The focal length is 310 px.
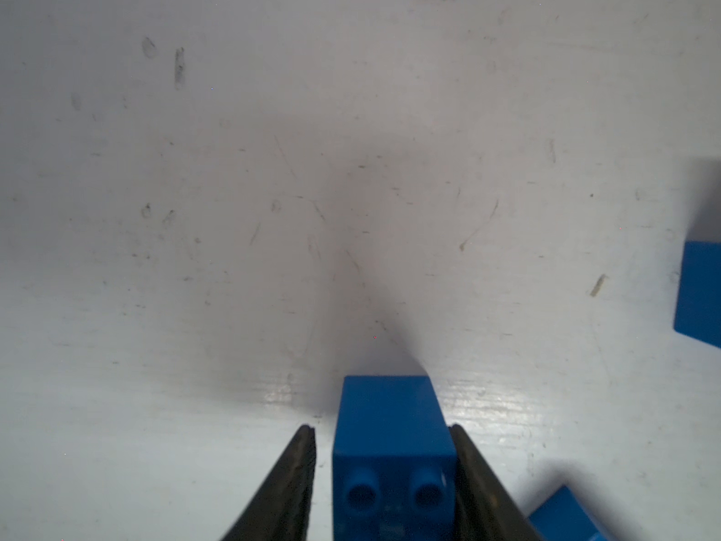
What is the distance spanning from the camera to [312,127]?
0.10 metres

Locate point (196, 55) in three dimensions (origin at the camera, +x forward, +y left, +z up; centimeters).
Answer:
(9.9, 5.1, 6.4)

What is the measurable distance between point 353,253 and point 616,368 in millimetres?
104

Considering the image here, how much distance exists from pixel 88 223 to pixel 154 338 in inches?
1.65

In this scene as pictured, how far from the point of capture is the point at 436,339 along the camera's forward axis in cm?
11.0

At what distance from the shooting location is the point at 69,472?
123 millimetres

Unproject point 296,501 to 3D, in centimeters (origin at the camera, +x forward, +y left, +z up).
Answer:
(7.7, 1.5, -5.3)

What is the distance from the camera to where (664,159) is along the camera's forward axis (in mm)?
96

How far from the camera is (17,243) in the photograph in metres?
0.11

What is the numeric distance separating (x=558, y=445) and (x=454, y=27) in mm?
143

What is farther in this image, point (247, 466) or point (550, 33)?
point (247, 466)

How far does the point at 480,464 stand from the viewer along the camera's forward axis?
2.97 inches

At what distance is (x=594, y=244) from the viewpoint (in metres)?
0.10

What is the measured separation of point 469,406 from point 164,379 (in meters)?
0.11

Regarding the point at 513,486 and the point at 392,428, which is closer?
the point at 392,428

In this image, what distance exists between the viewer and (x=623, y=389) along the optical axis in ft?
0.36

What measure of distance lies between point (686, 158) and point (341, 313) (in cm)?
12.6

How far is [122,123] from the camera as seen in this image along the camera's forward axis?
103 mm

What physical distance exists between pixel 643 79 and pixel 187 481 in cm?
20.7

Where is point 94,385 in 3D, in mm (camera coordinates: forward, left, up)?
(118, 95, -39)

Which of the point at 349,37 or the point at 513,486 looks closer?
the point at 349,37
